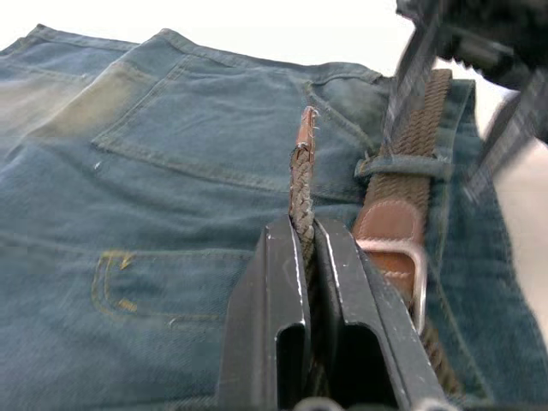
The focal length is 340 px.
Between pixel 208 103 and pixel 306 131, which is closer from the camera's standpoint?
pixel 306 131

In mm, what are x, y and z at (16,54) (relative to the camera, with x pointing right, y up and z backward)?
(-282, 165, -366)

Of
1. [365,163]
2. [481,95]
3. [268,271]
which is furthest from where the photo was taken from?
[481,95]

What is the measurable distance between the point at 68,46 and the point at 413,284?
1.416 ft

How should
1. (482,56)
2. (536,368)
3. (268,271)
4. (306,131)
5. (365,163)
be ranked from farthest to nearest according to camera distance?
(365,163) > (482,56) > (536,368) > (306,131) > (268,271)

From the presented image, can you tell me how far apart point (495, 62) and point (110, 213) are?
22.5 centimetres

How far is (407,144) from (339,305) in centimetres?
17.8

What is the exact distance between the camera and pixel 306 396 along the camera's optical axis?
0.061 m

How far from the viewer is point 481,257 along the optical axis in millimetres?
165

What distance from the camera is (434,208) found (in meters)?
0.188

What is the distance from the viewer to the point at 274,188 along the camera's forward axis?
223 mm

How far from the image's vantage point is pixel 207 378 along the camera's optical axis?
14.2cm

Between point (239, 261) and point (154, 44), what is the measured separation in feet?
0.903

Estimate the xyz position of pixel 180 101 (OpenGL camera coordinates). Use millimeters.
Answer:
(-81, 90, -294)

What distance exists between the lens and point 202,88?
307 millimetres

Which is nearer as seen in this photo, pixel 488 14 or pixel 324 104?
pixel 488 14

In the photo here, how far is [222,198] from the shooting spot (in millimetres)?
219

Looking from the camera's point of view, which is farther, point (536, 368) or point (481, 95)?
point (481, 95)

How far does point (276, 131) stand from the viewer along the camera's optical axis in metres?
0.266

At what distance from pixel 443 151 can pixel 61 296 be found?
9.38 inches

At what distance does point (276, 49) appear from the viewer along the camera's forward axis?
14.13 inches

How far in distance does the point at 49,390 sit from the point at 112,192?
0.117 m

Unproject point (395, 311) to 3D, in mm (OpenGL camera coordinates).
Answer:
(23, -20, -63)
